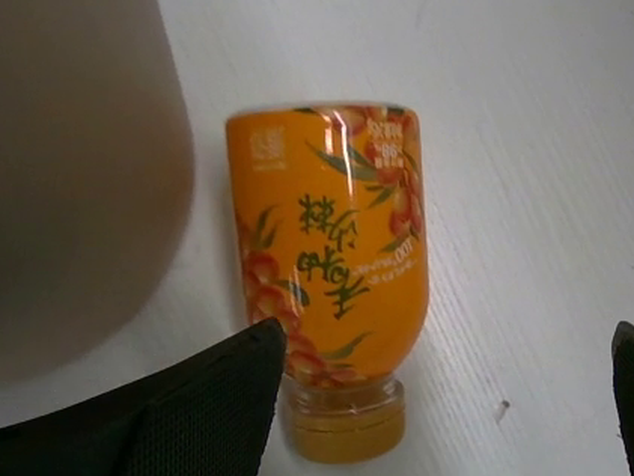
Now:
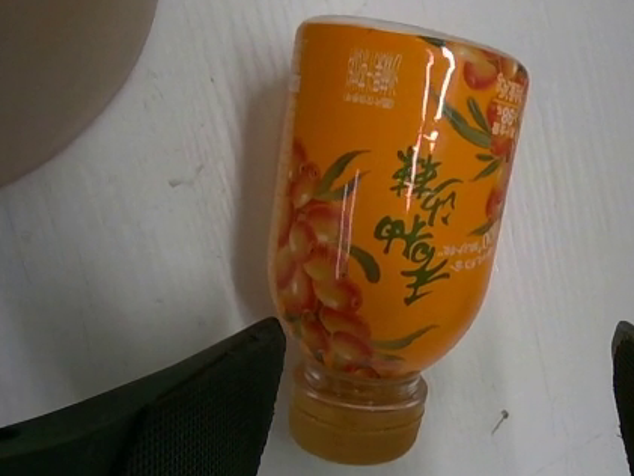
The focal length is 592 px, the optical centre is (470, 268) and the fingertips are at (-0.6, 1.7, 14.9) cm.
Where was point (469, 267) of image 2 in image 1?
[387, 279]
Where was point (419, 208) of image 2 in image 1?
[327, 240]
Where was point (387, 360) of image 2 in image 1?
[340, 369]
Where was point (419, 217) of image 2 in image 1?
[328, 247]
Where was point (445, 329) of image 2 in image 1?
[386, 334]
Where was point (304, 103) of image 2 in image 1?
[232, 181]
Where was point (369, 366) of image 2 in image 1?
[329, 376]
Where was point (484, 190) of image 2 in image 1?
[383, 214]
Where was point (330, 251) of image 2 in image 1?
[271, 288]
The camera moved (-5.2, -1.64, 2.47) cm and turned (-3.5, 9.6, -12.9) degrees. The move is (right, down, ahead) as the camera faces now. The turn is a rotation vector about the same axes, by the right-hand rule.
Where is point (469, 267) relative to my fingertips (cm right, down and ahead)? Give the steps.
In image 1: (387, 279)
Lens distortion: small
Without the rotation = (387, 279) rotated by (3.5, -9.6, 12.9) degrees = (287, 212)
Shift in x = 287 − 469 = -182 px
Pixels from centre = 287 − 470 = -183 px
Depth = (focal length × move right − pixels from centre × move ahead) / shift = (592 × (-5.2) − (-183) × 2.47) / (-182) = (-3078.4 − (-452.01)) / (-182) = -2626.39 / (-182) = 14.4 cm
Right of the camera = (x − centre x) × depth / focal length = (469 − 470) × 14.4 / 592 = 0.0 cm
Down from the camera = (y − centre y) × depth / focal length = (267 − 268) × 14.4 / 592 = 0.0 cm
Offset = (right, down, depth) − fingertips = (0.0, 0.0, 14.4) − (-0.6, 1.7, 14.9) = (0.6, -1.7, -0.5) cm
Would the fingertips close on that exact spot? maybe
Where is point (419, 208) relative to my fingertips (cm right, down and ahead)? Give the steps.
In image 1: (327, 240)
Lens distortion: small
Without the rotation = (327, 240) rotated by (3.5, -9.6, 12.9) degrees = (231, 156)
Shift in x = 231 − 419 = -188 px
Pixels from centre = 231 − 470 = -239 px
Depth = (focal length × move right − pixels from centre × move ahead) / shift = (592 × (-5.2) − (-239) × 2.47) / (-188) = (-3078.4 − (-590.33)) / (-188) = -2488.07 / (-188) = 13.2 cm
Right of the camera = (x − centre x) × depth / focal length = (419 − 470) × 13.2 / 592 = -1.1 cm
Down from the camera = (y − centre y) × depth / focal length = (208 − 268) × 13.2 / 592 = -1.3 cm
Offset = (right, down, depth) − fingertips = (-1.1, -1.3, 13.2) − (-0.6, 1.7, 14.9) = (-0.5, -3.0, -1.7) cm
Would the fingertips close on that exact spot? no
